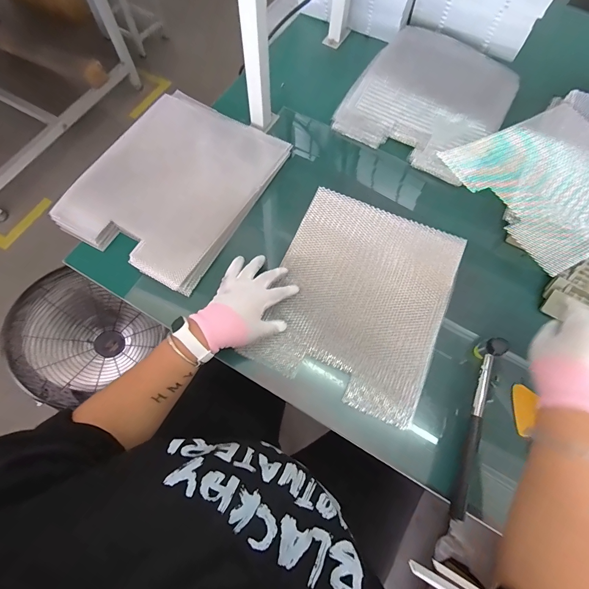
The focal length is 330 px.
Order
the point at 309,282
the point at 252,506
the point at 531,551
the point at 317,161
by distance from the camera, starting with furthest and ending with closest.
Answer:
1. the point at 317,161
2. the point at 309,282
3. the point at 531,551
4. the point at 252,506

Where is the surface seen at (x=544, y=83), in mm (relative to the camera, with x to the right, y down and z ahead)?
(676, -569, 895)

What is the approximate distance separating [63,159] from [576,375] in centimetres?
186.6

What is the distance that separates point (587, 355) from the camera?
360 millimetres

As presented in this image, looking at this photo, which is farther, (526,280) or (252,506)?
(526,280)

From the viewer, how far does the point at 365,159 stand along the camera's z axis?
1177 millimetres

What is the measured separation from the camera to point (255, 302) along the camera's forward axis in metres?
0.48

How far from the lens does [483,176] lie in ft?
1.86

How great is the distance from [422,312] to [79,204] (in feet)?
1.99

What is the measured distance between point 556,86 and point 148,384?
3.943 feet

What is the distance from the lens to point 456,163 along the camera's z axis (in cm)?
56.9

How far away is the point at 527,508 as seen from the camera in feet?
1.15

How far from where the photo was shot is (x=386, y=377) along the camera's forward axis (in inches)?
19.51

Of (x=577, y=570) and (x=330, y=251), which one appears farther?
(x=330, y=251)

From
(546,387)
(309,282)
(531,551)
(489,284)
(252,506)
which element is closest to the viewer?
(252,506)

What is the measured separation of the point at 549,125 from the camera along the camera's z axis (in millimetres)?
638

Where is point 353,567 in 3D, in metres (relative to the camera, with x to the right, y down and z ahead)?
(0.049, 0.224, 0.272)

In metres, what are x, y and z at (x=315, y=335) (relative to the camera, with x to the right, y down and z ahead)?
(0.033, 0.064, 0.516)

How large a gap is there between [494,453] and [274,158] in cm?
66.0

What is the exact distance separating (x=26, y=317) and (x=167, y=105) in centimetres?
66.8

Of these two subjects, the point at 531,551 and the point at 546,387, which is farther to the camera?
the point at 546,387

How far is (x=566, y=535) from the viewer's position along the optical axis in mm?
318

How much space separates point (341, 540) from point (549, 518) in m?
0.22
